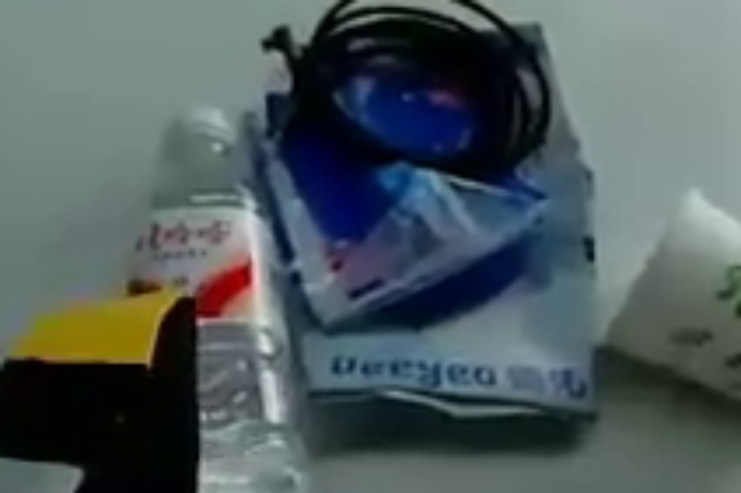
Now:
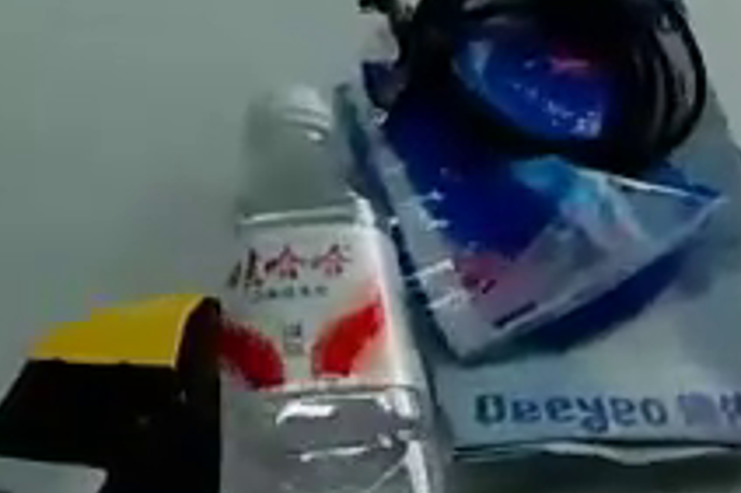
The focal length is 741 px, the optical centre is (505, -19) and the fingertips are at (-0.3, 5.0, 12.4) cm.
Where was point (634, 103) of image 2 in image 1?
[495, 127]
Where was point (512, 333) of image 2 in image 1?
[366, 307]
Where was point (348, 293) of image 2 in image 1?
[224, 256]
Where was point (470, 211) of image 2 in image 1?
[340, 211]
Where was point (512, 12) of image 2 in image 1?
[393, 53]
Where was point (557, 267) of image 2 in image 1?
[401, 251]
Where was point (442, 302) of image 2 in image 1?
[314, 284]
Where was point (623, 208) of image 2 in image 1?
[456, 203]
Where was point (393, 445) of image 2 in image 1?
[248, 371]
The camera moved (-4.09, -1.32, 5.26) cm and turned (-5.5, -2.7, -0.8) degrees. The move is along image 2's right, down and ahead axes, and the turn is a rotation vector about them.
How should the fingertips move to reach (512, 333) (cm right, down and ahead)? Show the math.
Match in image 1: (366, 307)
Lens distortion: large, but it has little effect on this depth
With the camera's turn undone = (366, 307) rotated by (5.5, 2.7, 0.8) degrees = (402, 222)
Disparity in y = 222 - 333 = -111 px
Pixels from centre = 222 - (-19) = 241 px
Depth = (focal length * move down - pixels from centre * move ahead) / disparity = (741 * (-1.32) - 241 * 5.26) / (-111) = (-978.12 - 1267.66) / (-111) = -2245.78 / (-111) = 20.2 cm
Right of the camera ≈ 0.2 cm
Down from the camera ≈ 10.4 cm
From the fingertips = (right, down, depth) - fingertips = (0.2, 10.4, 20.2) - (-0.3, 5.0, 12.4) = (0.5, 5.4, 7.8) cm
Between the fingers? no
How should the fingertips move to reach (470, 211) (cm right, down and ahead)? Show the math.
Match in image 1: (340, 211)
Lens distortion: too large to triangulate
Depth by eye ≈ 23.4 cm
Right of the camera ≈ -1.2 cm
Down from the camera ≈ 7.5 cm
From the fingertips = (right, down, depth) - fingertips = (-1.2, 7.5, 23.4) - (-0.3, 5.0, 12.4) = (-0.9, 2.5, 11.0) cm
Between the fingers? no
